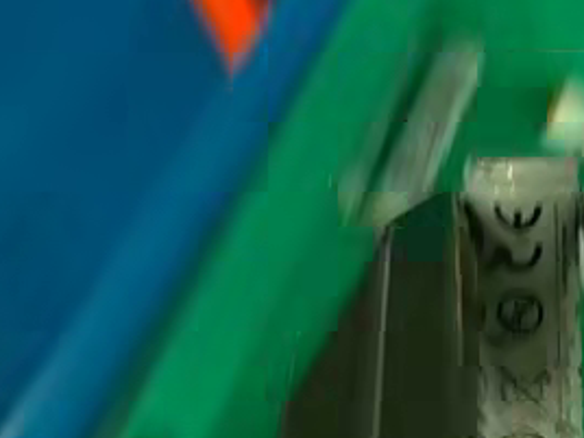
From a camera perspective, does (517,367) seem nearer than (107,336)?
Yes

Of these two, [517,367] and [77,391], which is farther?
[77,391]

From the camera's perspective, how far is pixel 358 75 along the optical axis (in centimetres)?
14.2

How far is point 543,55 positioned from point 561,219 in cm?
11.3

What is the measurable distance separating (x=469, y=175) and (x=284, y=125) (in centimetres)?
4.8

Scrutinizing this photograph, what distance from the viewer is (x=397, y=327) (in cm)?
7.0

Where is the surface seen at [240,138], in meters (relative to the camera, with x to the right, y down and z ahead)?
(-0.008, -0.013, 0.142)

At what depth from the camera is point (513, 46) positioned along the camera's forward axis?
7.85 inches

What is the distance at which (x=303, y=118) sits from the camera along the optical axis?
13.8cm

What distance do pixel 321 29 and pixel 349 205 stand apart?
0.179 feet

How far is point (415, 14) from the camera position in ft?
0.48

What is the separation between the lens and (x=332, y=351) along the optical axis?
0.07 metres

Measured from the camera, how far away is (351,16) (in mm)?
143

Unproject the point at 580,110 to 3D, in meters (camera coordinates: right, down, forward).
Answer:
(0.070, -0.026, 0.201)

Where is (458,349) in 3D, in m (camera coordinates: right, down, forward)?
(0.013, 0.010, 0.066)

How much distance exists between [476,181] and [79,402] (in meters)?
0.07

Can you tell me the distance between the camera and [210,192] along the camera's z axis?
0.14 m

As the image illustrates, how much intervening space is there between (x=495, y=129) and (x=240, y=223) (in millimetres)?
93

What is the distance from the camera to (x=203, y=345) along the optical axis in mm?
129

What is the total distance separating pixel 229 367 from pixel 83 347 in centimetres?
2.3
